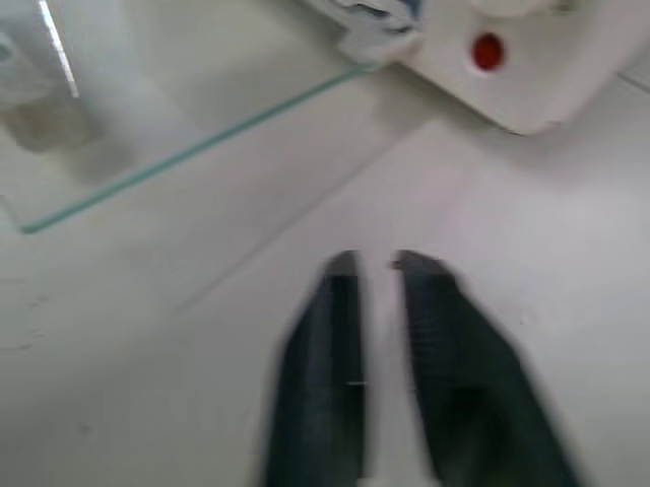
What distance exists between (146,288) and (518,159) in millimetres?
161

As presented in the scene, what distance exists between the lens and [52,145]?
168 millimetres

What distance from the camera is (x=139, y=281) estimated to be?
0.449 feet

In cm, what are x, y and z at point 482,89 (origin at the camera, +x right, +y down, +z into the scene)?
(6.5, -6.2, 15.9)

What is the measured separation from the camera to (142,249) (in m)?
0.143

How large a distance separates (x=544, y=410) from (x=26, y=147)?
20.1cm

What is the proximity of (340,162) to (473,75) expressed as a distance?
6.3 cm

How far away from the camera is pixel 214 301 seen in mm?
134

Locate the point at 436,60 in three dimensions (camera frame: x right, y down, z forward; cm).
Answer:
(4.7, -7.4, 16.1)

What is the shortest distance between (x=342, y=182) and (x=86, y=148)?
0.358 feet

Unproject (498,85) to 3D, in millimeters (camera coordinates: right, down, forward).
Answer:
(69, -62, 155)

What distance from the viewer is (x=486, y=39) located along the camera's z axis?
0.479ft

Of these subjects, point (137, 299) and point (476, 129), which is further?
point (476, 129)

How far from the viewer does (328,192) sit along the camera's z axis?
0.163 metres

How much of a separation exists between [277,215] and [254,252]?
0.018 metres

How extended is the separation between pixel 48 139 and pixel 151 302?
9.5 cm

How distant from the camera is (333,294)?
0.251 feet

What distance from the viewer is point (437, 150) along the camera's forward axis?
0.583 feet

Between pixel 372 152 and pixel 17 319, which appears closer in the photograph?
pixel 17 319

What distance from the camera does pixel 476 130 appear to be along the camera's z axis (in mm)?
184
